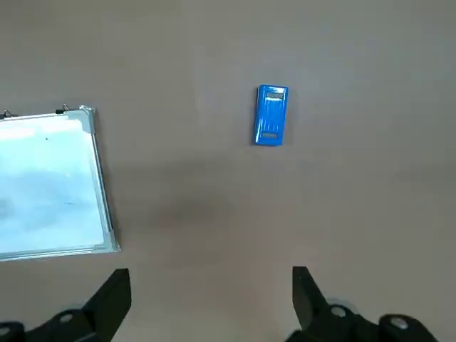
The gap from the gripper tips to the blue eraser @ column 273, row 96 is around 405 mm.
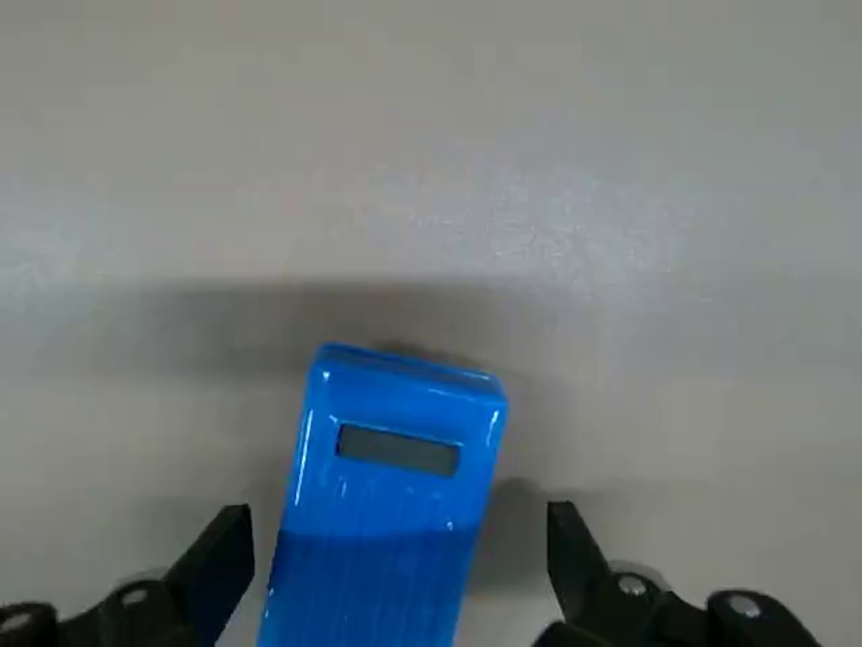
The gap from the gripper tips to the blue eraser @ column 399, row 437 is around 37 mm.
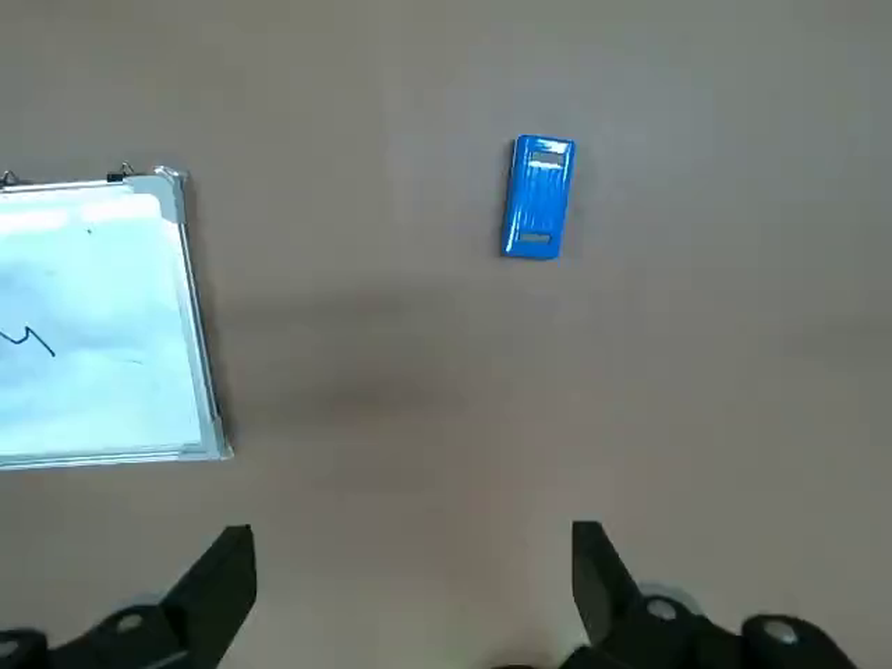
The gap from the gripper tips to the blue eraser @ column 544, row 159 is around 406 mm.
